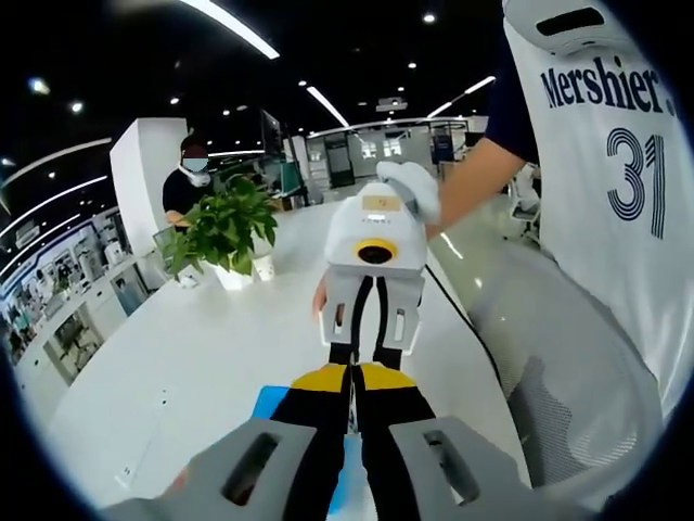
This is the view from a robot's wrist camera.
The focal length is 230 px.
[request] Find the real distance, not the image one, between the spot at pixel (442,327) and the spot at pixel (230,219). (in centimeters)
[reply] Estimated: 54.1 cm.
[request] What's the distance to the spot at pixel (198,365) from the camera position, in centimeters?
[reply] The depth is 37.4 cm.
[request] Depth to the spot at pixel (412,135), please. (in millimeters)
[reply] Somewhere near 4956 mm.
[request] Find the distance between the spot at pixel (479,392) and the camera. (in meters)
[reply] The spot at pixel (479,392) sits about 0.245 m away.
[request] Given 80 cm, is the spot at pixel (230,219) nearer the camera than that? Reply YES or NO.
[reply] YES
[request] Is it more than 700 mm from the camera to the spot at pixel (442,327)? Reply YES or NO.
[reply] NO
